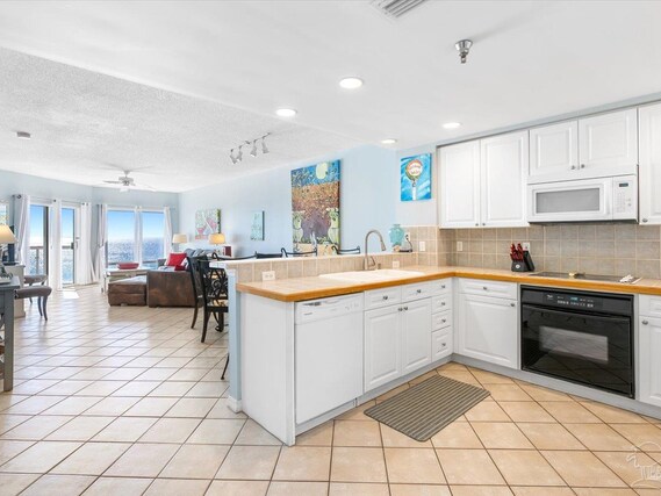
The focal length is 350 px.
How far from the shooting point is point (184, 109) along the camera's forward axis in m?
3.87

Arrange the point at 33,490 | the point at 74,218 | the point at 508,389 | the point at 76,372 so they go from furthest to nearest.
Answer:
the point at 74,218, the point at 76,372, the point at 508,389, the point at 33,490

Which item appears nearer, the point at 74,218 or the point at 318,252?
the point at 318,252

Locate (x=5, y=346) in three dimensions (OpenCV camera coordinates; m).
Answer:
(-2.58, 0.78, 2.89)

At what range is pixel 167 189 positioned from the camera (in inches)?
403

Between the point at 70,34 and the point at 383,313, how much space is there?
94.8 inches

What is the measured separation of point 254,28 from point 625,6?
1.69 metres

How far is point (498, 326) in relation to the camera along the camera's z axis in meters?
2.99

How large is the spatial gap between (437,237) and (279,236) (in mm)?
4108

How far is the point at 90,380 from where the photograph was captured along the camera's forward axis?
122 inches

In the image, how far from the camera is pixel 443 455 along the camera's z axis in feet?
6.43

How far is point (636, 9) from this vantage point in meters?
1.53

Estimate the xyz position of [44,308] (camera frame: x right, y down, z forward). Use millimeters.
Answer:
(-4187, 888, 5327)

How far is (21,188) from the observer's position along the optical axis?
7740mm

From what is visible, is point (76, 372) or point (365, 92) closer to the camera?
point (365, 92)

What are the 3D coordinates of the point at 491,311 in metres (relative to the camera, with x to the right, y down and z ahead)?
(1.43, 0.56, 3.04)

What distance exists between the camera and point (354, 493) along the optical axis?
168cm

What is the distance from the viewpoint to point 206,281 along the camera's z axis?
4.28m

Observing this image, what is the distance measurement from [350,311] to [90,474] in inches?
64.5

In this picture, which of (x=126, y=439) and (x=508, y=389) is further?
(x=508, y=389)

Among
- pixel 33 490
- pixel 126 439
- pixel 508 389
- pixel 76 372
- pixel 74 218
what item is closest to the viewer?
pixel 33 490

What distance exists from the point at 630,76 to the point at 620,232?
127cm

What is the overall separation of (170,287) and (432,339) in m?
4.81
